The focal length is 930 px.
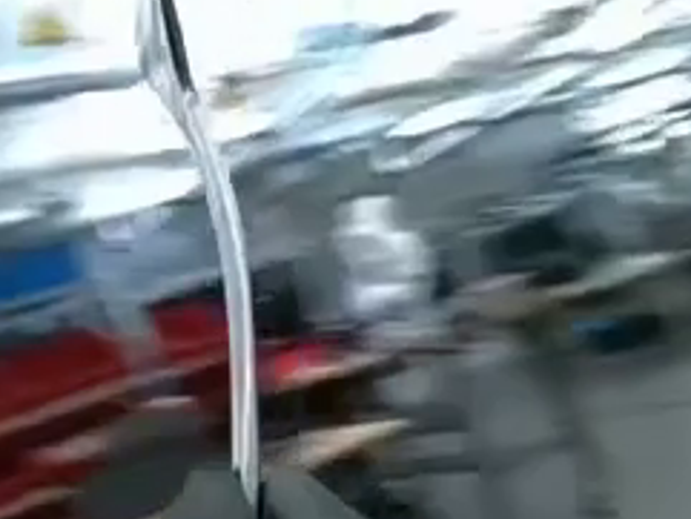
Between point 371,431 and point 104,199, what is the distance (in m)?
1.775

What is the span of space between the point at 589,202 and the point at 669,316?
2.710ft

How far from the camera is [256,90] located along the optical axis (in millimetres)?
4615

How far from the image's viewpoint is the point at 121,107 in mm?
4365

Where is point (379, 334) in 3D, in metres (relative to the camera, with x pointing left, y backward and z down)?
(-0.124, -3.893, 0.309)

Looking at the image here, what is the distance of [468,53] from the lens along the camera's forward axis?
4.919 metres

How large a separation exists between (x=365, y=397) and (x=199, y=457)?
0.951 meters

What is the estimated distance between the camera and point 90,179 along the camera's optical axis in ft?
13.847

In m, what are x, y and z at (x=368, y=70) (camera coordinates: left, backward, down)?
(-0.086, -4.803, -0.932)

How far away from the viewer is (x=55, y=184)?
4.146 meters

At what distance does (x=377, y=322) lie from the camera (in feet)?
12.793

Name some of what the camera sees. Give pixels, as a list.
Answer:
- silver fork (236, 305)

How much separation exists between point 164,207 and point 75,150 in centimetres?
49.3

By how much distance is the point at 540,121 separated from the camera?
512.4 cm

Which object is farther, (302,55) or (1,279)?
(302,55)

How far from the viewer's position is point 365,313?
3.903m
